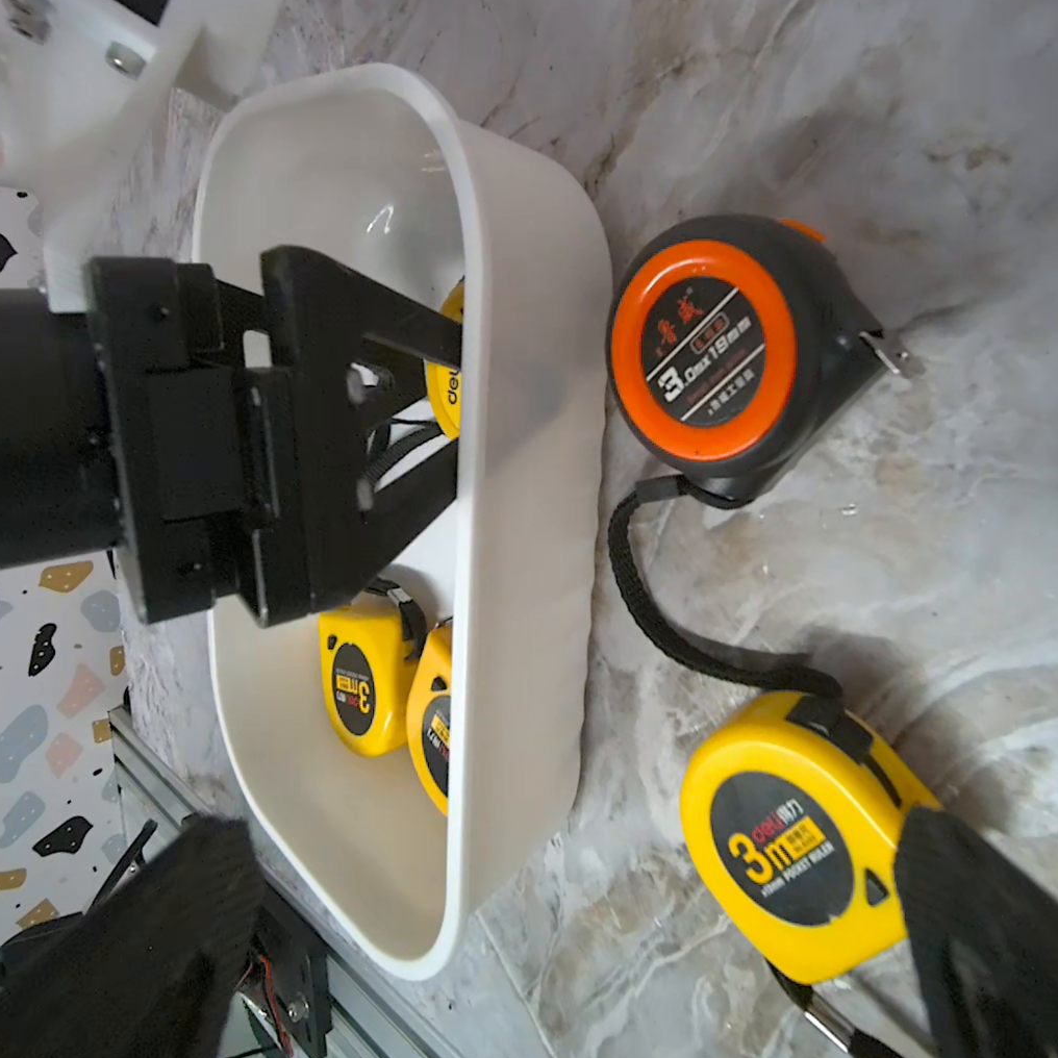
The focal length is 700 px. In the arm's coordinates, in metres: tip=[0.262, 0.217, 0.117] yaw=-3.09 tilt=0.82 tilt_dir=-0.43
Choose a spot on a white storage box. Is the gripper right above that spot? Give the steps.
White storage box: pixel (347, 165)
Spot straight below the gripper: (877, 641)
Gap right in the image ≈ -0.183 m
Gap up in the image ≈ 0.128 m
Image right, in the arm's axes = (cos(yaw), sin(yaw)) = (cos(-3.09), sin(-3.09)) = (-0.999, -0.052)
Image up, in the arm's axes = (-sin(yaw), cos(yaw)) = (0.052, -0.999)
Move = gap right × image right + gap up × image up = -0.183 × (-0.999, -0.052) + 0.128 × (0.052, -0.999) = (0.189, -0.118) m
New position = tip + move = (0.262, 0.217) + (0.189, -0.118) = (0.451, 0.099) m
Distance to move = √(0.189² + (-0.118)²) = 0.223 m
Lined up (within 0.02 m)? 0.223 ≥ 0.02, so no
